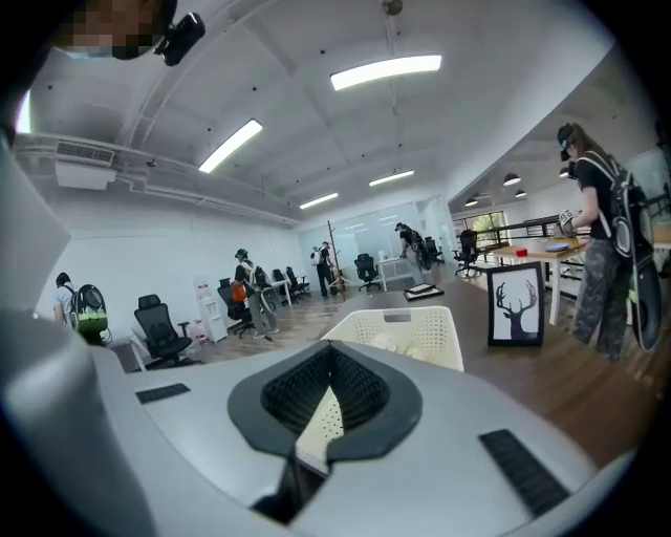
Input: Farther one, pixel (x=331, y=119) or pixel (x=268, y=234)? Answer in a sentence.
Output: Pixel (x=268, y=234) is further.
Input: I'm trying to tell which is farther from the camera, pixel (x=415, y=186) or pixel (x=269, y=136). Answer in a sentence.
Output: Pixel (x=415, y=186) is further.
Input: Estimate the camera's range to pixel (x=434, y=307). Answer in a sentence.
Output: That's 0.33 m.
Input: Please estimate how far pixel (x=268, y=234) lies from pixel (x=364, y=220). Tell me briefly.
Output: ~3.09 m
Input: How far does the camera sit from pixel (x=364, y=220)? Tell me briefly.
Output: Maybe 5.00 m.
Input: Would you say pixel (x=257, y=272) lies more than 4.1 m from where the camera is? Return a boolean.
Output: false
Input: Compute the norm of the vector from pixel (x=415, y=186) to pixel (x=434, y=307). Tell me briefly.
Output: Approximately 5.31 m.
